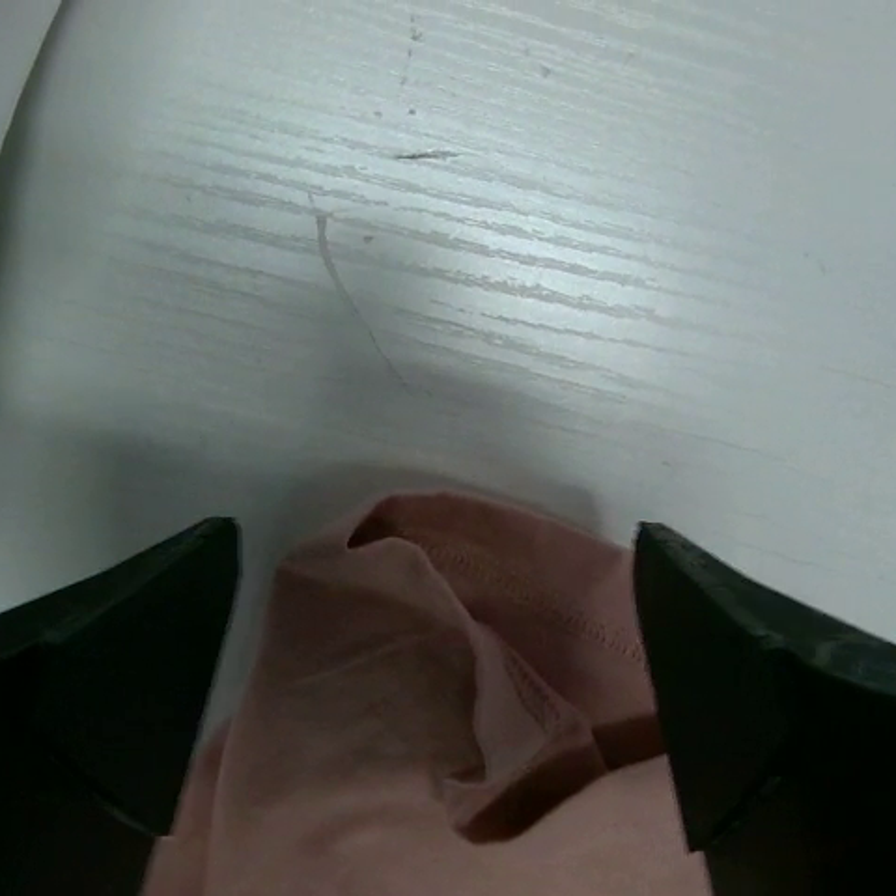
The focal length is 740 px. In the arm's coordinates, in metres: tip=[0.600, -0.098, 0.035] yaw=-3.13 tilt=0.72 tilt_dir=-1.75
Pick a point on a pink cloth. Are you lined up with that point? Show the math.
Pink cloth: pixel (441, 732)
Where the gripper would land if lowered straight down: (426, 523)
Offset right in the picture ≈ 0.003 m
Offset up in the picture ≈ -0.050 m
Picture right, in the arm's axes = (cos(yaw), sin(yaw)) = (cos(-3.13), sin(-3.13)) = (-1.000, -0.012)
Picture up, in the arm's axes = (-sin(yaw), cos(yaw)) = (0.012, -1.000)
Move = offset right * picture right + offset up * picture up = 0.003 * (-1.000, -0.012) + (-0.050) * (0.012, -1.000) = (-0.004, 0.050) m
New position = tip + move = (0.600, -0.098) + (-0.004, 0.050) = (0.596, -0.048) m
Distance to move = sqrt((-0.004)^2 + 0.050^2) = 0.050 m
Lined up (within 0.02 m)? 0.050 >= 0.02, so no
